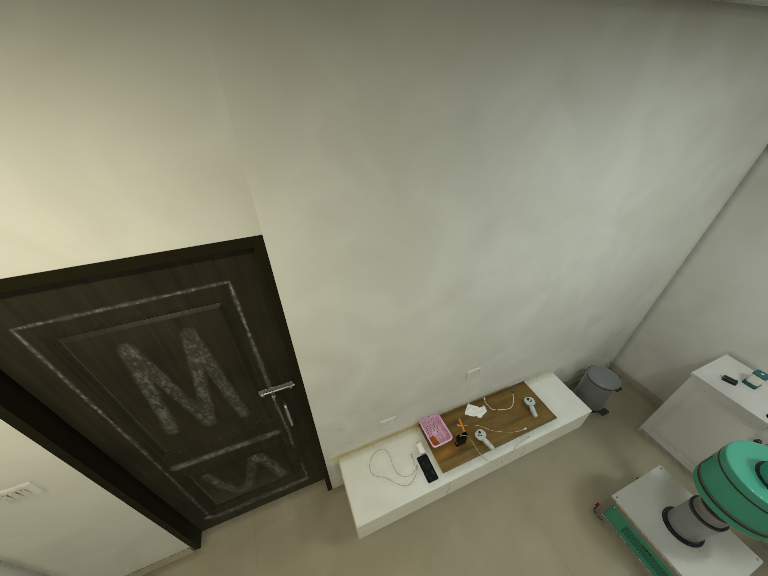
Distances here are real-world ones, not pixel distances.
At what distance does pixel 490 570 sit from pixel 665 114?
104.62 inches

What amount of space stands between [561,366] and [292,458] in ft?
7.457

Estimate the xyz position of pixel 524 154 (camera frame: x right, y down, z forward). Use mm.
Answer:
(547, -519, 1157)

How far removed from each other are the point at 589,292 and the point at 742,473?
107.3 centimetres

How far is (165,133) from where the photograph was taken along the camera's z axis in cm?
71.6

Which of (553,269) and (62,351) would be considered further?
(553,269)

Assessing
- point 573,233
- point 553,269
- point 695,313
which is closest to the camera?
point 573,233

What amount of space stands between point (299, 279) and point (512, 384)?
2.040m

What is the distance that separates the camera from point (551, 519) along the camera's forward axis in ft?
6.755

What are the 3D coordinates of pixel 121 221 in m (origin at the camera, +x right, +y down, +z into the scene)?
(-0.690, -0.175, 0.782)

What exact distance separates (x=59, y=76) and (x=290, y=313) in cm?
82.1

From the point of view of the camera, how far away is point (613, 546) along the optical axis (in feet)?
6.377

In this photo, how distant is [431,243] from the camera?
123.2cm

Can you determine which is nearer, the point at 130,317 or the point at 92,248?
the point at 92,248

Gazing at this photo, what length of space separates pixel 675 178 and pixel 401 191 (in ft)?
5.499

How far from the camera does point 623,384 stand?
9.569ft

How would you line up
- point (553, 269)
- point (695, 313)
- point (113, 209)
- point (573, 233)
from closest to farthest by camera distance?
point (113, 209)
point (573, 233)
point (553, 269)
point (695, 313)

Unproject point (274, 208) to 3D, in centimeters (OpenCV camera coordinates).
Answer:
(-33.6, -24.4, 91.2)

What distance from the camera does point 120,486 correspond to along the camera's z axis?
1.358 meters

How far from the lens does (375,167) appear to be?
96.0 centimetres

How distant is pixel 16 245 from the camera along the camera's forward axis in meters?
0.728

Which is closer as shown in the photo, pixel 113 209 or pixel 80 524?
pixel 113 209

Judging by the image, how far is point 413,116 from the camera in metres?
0.916
